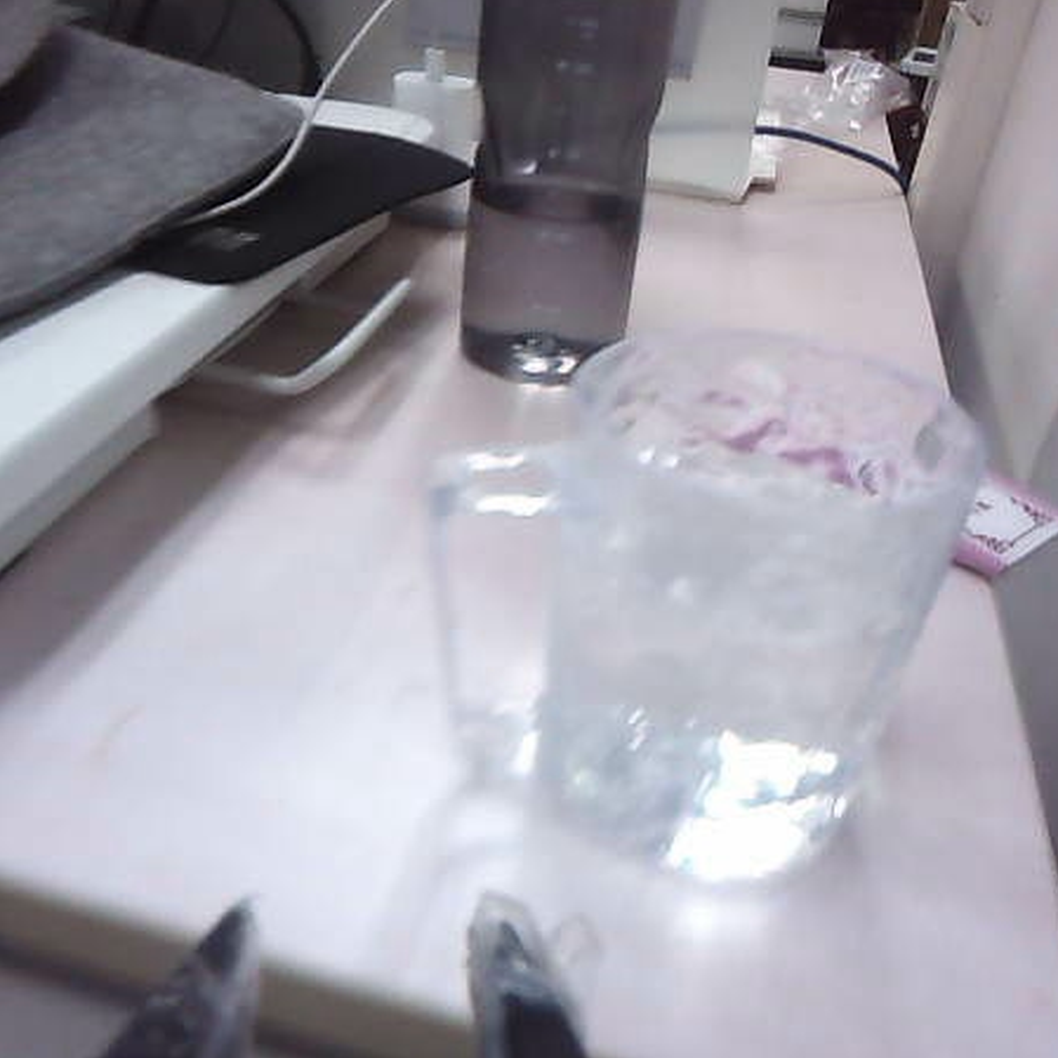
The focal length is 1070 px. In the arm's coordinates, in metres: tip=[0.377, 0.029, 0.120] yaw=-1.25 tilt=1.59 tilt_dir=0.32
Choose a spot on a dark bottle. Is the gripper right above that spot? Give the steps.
Dark bottle: at (576, 27)
Where the gripper would land: below the picture
Gap right in the picture ≈ 0.042 m
Gap up in the picture ≈ 0.334 m
Picture right, in the arm's axes = (cos(yaw), sin(yaw)) = (cos(-1.25), sin(-1.25)) = (0.315, -0.949)
Picture up, in the arm's axes = (-sin(yaw), cos(yaw)) = (0.949, 0.315)
Move = gap right × picture right + gap up × picture up = 0.042 × (0.315, -0.949) + 0.334 × (0.949, 0.315) = (0.330, 0.065) m
New position = tip + move = (0.377, 0.029) + (0.330, 0.065) = (0.707, 0.094) m
Length of the move = √(0.330² + 0.065²) = 0.336 m
Lined up (within 0.02 m)? 0.336 ≥ 0.02, so no
